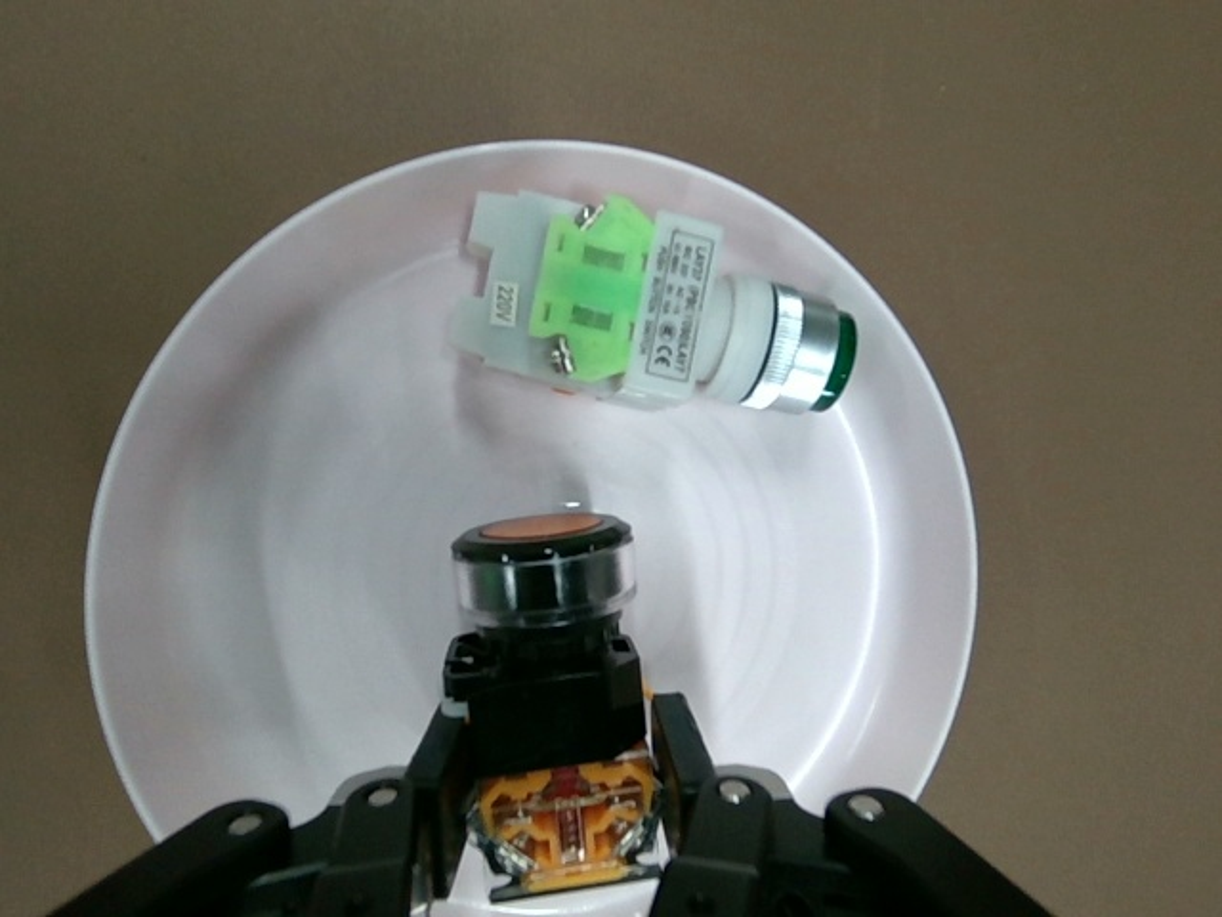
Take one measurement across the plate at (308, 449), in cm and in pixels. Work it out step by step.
True size ≈ 17.9 cm
Opposite edges: (98, 500), (962, 462)
Size in the image = √((962 − 98)² + (500 − 462)²) = 865 px
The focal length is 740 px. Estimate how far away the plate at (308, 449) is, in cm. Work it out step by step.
Distance from the camera = focal length × true size / size in the image = 740 × 17.9 / 865 = 15.3 cm
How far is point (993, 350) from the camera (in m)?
0.191
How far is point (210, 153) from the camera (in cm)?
15.5
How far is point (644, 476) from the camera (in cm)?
17.2
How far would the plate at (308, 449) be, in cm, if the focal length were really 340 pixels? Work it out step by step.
Distance from the camera = focal length × true size / size in the image = 340 × 17.9 / 865 = 7.0 cm
